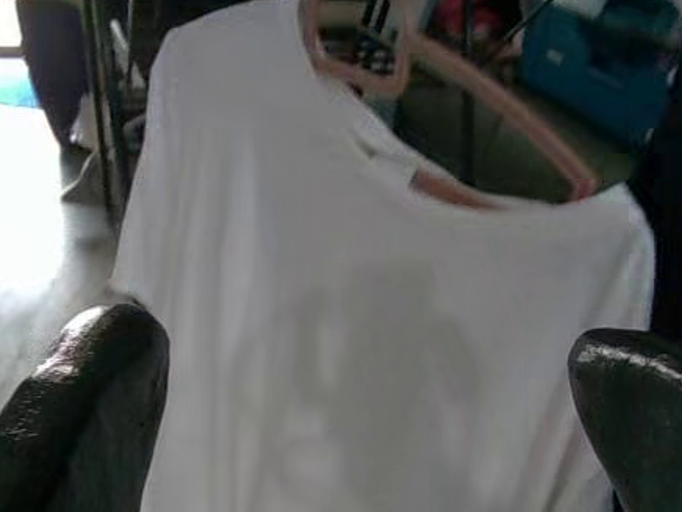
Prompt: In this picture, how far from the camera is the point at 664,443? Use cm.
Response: 8.0

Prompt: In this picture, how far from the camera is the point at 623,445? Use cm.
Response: 8.9

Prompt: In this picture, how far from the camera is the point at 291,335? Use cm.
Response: 43.6

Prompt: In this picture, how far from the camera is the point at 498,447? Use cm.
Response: 36.3

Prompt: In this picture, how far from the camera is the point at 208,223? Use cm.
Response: 45.5

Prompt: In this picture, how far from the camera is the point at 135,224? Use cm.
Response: 49.2

